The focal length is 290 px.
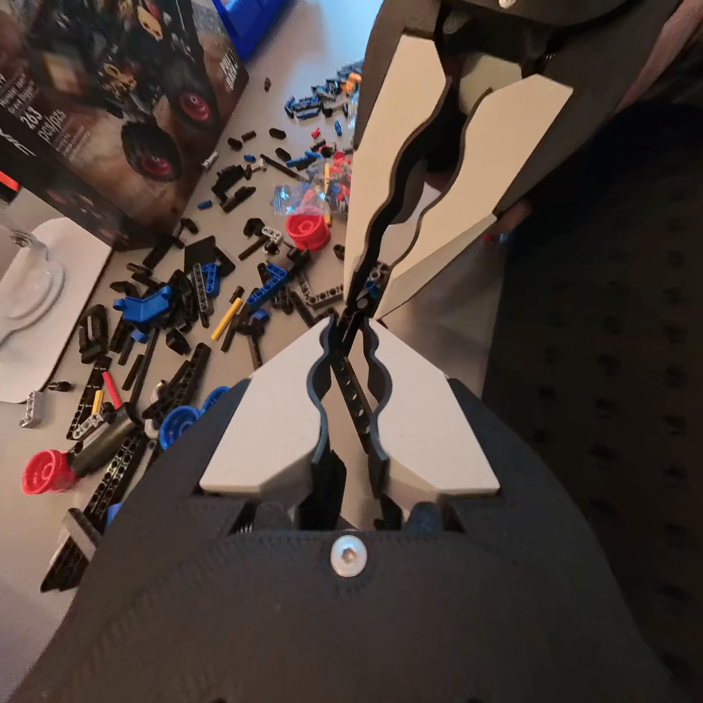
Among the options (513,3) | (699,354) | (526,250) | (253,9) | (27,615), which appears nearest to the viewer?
(513,3)

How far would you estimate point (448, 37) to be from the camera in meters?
0.105

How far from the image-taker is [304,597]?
0.045 metres

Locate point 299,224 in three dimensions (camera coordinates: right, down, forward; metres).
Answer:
(-0.042, -0.103, 0.239)

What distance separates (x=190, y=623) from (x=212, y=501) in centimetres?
2.1

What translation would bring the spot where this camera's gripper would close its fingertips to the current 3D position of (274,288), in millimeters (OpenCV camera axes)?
(-59, -33, 74)

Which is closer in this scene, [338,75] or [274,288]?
[274,288]

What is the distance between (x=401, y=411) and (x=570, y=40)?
12.6 cm

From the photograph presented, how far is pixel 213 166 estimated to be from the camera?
32.7 centimetres

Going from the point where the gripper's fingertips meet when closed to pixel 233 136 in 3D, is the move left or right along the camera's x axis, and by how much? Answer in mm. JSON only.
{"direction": "left", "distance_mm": 136}

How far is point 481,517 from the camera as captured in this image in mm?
58

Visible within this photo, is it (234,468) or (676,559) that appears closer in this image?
(234,468)

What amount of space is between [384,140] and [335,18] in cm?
41.8

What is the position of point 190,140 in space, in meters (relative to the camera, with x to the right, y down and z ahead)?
(-0.168, -0.220, 0.308)

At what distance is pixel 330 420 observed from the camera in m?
0.187

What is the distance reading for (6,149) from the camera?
0.696 ft

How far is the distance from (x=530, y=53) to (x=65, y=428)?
37.2 centimetres

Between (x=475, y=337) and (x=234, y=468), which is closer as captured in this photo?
(x=234, y=468)

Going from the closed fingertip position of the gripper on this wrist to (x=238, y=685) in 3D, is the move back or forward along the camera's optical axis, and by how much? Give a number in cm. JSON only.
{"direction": "back", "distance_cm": 11.4}

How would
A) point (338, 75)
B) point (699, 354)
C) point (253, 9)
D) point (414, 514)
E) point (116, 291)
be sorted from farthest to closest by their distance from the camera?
point (253, 9), point (338, 75), point (116, 291), point (699, 354), point (414, 514)

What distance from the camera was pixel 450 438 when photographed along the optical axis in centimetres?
7.4

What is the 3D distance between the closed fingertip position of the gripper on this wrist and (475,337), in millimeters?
82

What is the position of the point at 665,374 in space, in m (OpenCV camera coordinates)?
(0.140, 0.010, 0.132)

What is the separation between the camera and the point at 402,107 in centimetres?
11.4

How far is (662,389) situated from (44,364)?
0.453 metres

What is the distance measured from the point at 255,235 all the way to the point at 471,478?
26.4 cm

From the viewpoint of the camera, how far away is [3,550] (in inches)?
8.69
